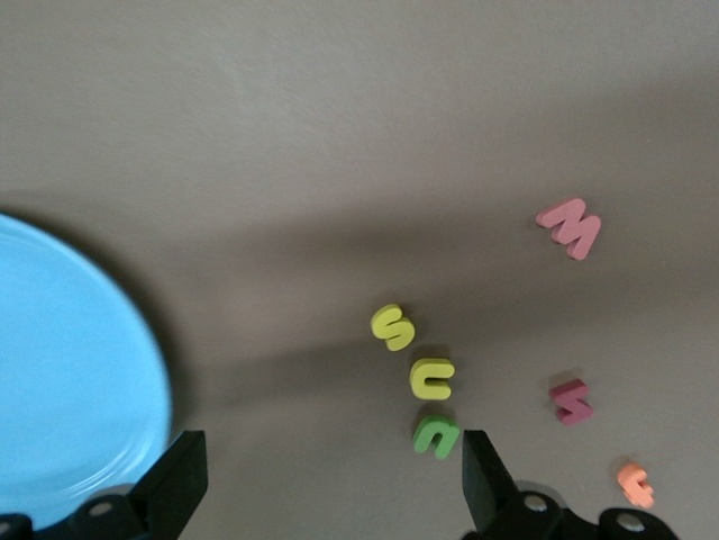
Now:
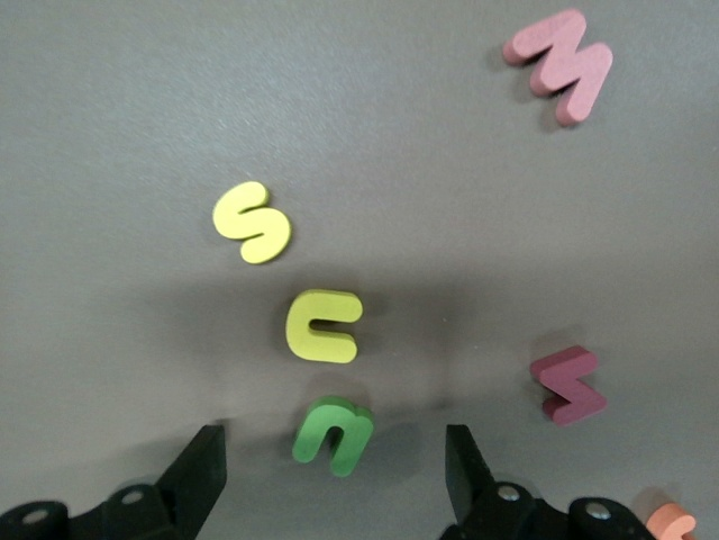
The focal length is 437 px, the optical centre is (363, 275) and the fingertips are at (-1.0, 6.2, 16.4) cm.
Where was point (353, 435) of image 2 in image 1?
[448, 437]
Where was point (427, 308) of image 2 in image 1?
[489, 364]
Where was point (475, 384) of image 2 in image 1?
[516, 403]
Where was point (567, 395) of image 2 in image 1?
[571, 408]
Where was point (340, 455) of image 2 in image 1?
[440, 447]
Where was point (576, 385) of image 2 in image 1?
[576, 402]
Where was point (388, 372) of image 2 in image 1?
[467, 400]
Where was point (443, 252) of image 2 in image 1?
[498, 332]
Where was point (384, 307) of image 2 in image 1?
[465, 365]
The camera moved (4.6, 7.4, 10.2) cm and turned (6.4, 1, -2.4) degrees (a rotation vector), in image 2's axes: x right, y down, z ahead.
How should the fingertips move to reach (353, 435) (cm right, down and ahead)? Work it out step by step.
Match in image 1: (448, 437)
Lens distortion: small
Corrected for the turn = (448, 437) rotated by (-6.4, -1, 2.4) degrees = (436, 498)
Disparity in x = 436 - 353 = 83 px
Pixels from centre = 436 - 363 = 73 px
Depth = (focal length * move right - pixels from centre * move ahead) / disparity = (437 * 4.6 - 73 * 10.2) / 83 = (2010.2 - 744.6) / 83 = 1265.6 / 83 = 15.2 cm
Right of the camera = (x - centre x) * depth / focal length = (353 - 363) * 15.2 / 437 = -0.3 cm
Down from the camera = (y - centre y) * depth / focal length = (435 - 275) * 15.2 / 437 = 5.6 cm
Offset = (right, down, depth) - fingertips = (-0.3, 5.6, 15.2) - (-1.0, 6.2, 16.4) = (0.7, -0.6, -1.2) cm
Would the fingertips close on that exact spot? yes
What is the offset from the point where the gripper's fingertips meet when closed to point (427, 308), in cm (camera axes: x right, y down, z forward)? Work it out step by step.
Match in image 1: (489, 364)
Lens distortion: small
Corrected for the turn = (489, 364) rotated by (-6.4, -1, 2.4) degrees = (479, 421)
Disparity in y = 421 - 308 = 113 px
Pixels from centre = 421 - 275 = 146 px
Depth = (focal length * move down - pixels from centre * move ahead) / disparity = (437 * 7.4 - 146 * 10.2) / 113 = (3233.8 - 1489.2) / 113 = 1744.6 / 113 = 15.4 cm
Right of the camera = (x - centre x) * depth / focal length = (427 - 363) * 15.4 / 437 = 2.3 cm
Down from the camera = (y - centre y) * depth / focal length = (308 - 275) * 15.4 / 437 = 1.2 cm
Offset = (right, down, depth) - fingertips = (2.3, 1.2, 15.4) - (-1.0, 6.2, 16.4) = (3.3, -5.0, -1.0) cm
Would the fingertips close on that exact spot? no
